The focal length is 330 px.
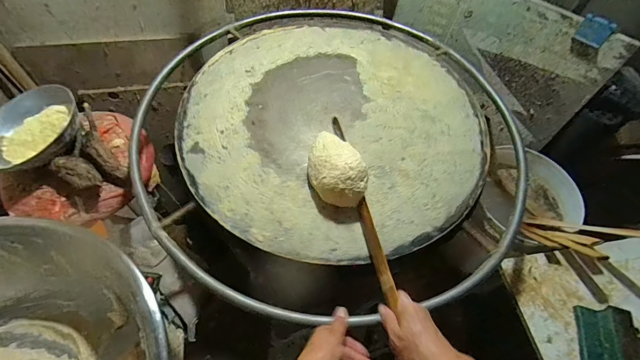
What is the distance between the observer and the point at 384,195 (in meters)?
0.600

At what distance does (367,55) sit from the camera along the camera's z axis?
2.640 feet

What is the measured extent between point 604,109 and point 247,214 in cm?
103.6

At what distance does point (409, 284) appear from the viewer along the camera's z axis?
1.081 meters

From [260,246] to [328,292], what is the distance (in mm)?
369

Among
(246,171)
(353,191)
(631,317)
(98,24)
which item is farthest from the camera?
(98,24)

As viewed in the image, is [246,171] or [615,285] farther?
[615,285]

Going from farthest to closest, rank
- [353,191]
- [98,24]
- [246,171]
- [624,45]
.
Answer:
1. [98,24]
2. [624,45]
3. [246,171]
4. [353,191]

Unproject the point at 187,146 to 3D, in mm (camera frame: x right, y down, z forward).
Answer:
(-258, -65, 639)

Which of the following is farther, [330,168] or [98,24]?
[98,24]

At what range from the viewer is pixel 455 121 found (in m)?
0.707

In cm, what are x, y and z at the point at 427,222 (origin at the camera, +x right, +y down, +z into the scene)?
(18.9, 7.5, 57.5)

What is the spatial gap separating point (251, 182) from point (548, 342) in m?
0.659

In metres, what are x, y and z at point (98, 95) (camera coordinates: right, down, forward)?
(-0.745, -0.285, 1.105)

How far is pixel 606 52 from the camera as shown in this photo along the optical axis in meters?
0.794

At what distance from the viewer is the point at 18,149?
2.458ft

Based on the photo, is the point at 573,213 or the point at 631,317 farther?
the point at 573,213

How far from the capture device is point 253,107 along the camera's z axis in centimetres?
69.6

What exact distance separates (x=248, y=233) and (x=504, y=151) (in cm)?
71.9

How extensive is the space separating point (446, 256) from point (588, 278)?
0.350 meters

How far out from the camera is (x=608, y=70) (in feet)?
2.631

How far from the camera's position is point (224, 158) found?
2.063 feet

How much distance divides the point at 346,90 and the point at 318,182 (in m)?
0.278
